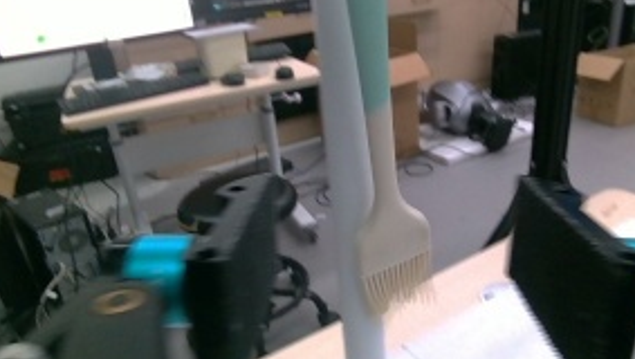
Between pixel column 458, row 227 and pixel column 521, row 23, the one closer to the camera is pixel column 458, row 227.
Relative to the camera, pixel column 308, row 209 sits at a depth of 2.14 meters.
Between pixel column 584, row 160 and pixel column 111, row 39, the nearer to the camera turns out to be pixel column 111, row 39.
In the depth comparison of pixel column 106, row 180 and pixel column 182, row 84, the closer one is pixel column 182, row 84.
